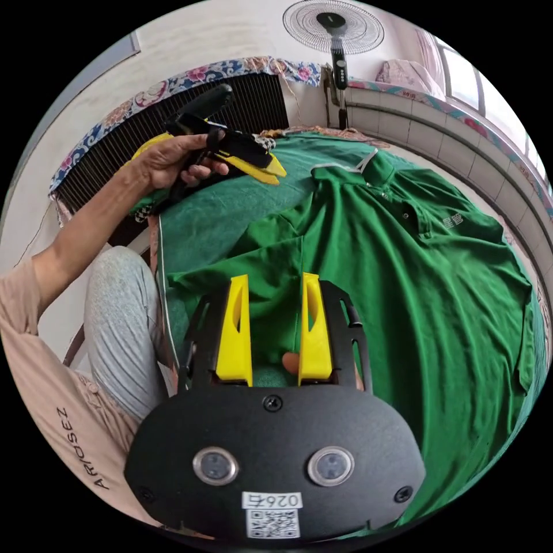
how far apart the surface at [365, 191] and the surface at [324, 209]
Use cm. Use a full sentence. The distance separating the surface at [365, 191] and the surface at [324, 209] is roughly 11.7 centimetres.
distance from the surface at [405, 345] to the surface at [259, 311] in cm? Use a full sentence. The surface at [405, 345] and the surface at [259, 311] are 19.8 centimetres apart.
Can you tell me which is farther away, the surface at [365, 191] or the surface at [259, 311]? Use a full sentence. Checking the surface at [365, 191] against the surface at [259, 311], the farther from the camera turns out to be the surface at [365, 191].
